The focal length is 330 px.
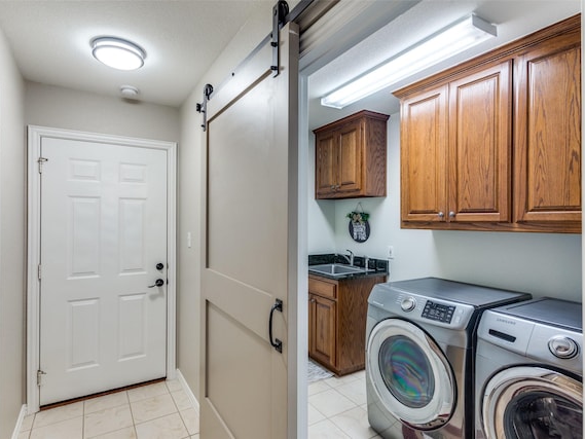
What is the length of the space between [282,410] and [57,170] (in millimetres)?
2299

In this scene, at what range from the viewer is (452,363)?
1.80 meters

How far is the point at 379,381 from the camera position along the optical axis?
2184mm

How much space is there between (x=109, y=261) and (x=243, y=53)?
73.1 inches

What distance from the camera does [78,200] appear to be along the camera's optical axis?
7.92ft

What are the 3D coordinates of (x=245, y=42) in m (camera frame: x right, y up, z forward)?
(-0.24, 0.88, 1.66)

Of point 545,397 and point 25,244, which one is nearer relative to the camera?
point 545,397

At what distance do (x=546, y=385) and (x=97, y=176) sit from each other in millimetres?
2932

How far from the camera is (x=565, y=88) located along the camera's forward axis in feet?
5.42

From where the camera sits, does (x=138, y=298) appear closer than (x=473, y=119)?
No

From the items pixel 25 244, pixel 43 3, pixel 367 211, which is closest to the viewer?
pixel 43 3

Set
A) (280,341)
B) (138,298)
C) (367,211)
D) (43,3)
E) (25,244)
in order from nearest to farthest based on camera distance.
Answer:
(280,341), (43,3), (25,244), (138,298), (367,211)

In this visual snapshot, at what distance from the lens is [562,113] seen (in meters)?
1.66

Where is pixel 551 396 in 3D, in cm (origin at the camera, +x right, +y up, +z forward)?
(108, -74, 144)

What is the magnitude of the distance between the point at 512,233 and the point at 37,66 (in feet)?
10.6

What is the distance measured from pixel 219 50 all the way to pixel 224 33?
180 millimetres

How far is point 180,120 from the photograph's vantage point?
2.77 meters

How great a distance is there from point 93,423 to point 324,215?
2.72m

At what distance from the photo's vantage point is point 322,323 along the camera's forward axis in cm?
309

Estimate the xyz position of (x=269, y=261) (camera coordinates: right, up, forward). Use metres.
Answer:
(-0.09, -0.16, 1.24)

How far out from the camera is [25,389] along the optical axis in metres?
2.24

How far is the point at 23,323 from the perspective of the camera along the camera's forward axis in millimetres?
2217

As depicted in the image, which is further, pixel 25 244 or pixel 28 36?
pixel 25 244
